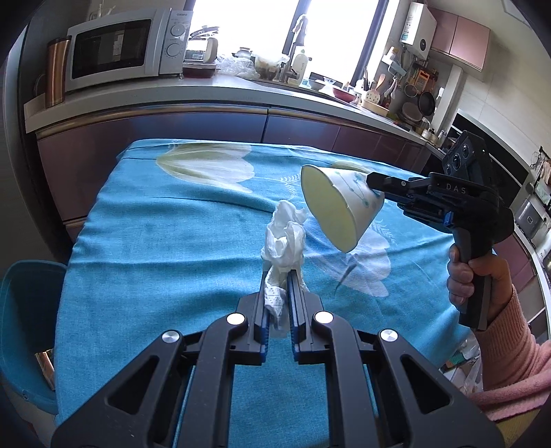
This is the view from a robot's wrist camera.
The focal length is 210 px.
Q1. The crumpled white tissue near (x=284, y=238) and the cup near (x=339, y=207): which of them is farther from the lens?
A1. cup

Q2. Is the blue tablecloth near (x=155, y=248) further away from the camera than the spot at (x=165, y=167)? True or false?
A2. False.

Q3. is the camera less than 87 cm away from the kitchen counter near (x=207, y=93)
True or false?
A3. True.

